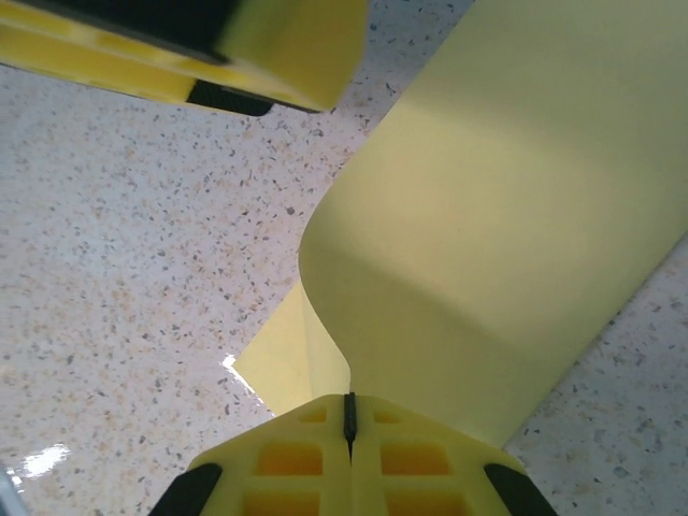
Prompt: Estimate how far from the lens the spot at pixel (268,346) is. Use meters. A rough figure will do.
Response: 0.17 meters

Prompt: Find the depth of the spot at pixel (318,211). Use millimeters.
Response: 176 millimeters

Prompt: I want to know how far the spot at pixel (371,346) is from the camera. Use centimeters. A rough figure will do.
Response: 15 centimeters

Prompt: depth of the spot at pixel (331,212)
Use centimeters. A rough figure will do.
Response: 17 centimeters

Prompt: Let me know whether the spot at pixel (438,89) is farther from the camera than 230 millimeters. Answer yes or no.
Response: no

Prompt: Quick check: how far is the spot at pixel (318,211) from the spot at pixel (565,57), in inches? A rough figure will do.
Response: 4 inches

